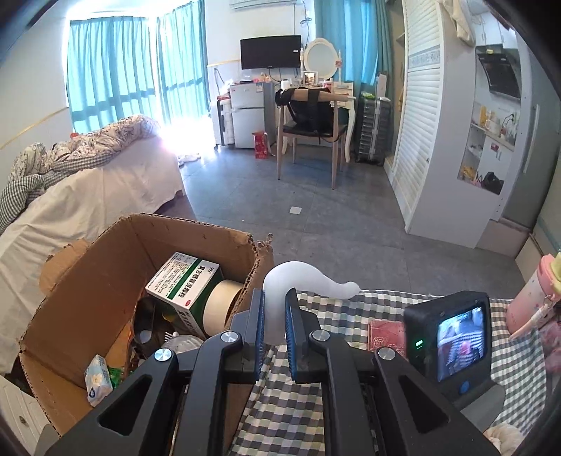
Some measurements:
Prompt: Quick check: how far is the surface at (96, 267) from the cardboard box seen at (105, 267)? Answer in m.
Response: 0.016 m

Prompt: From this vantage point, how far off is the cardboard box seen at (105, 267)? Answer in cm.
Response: 24.4 cm

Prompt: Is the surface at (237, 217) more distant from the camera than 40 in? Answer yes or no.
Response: Yes

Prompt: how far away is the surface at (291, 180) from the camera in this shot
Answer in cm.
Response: 167.7 cm

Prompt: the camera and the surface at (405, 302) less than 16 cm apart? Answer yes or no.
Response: No

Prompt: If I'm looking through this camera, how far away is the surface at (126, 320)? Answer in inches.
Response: 11.1 in

